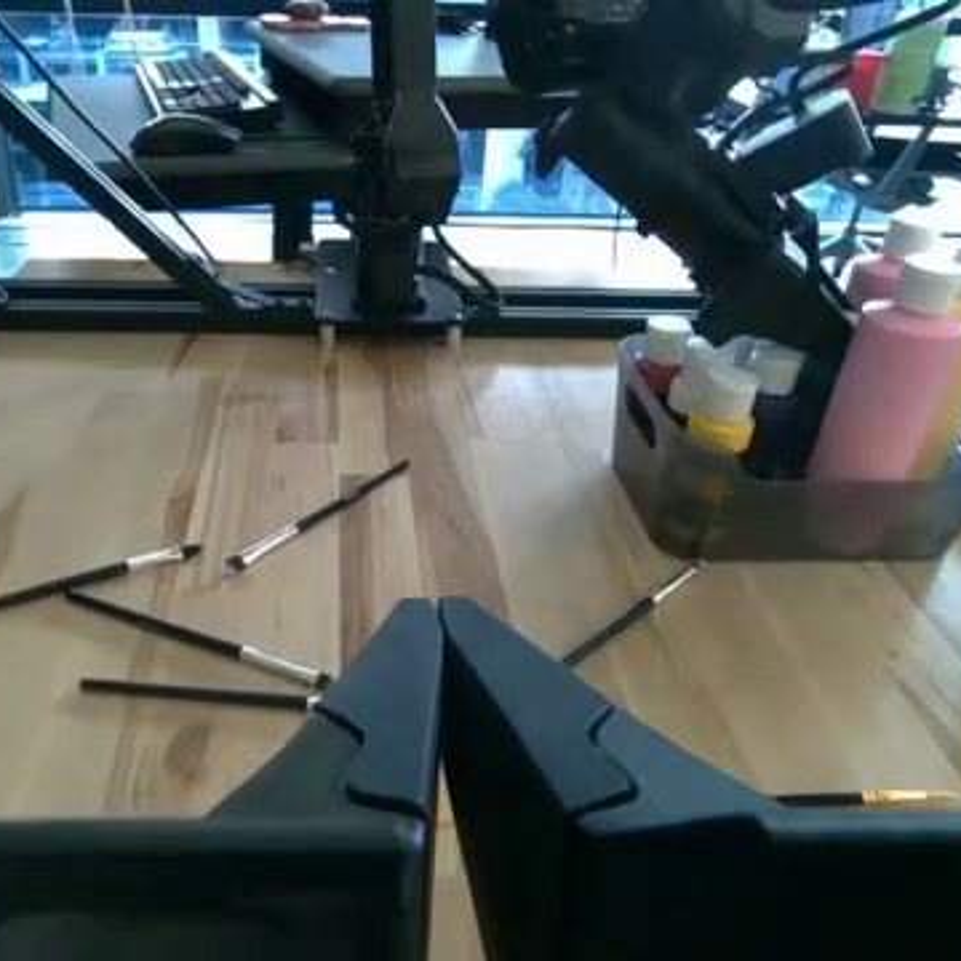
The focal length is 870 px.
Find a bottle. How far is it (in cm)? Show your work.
Position in the image: (911, 335)
Edges: (861, 479), (939, 257)
Size in the image = sqrt((939 - 861)^2 + (479 - 257)^2) = 235 px
Actual size ≈ 11.8 cm
Depth = focal length * actual size / size in the image = 870 * 11.8 / 235 = 43.7 cm
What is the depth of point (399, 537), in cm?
50.1
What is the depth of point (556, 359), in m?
0.713
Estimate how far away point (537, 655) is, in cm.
8.8
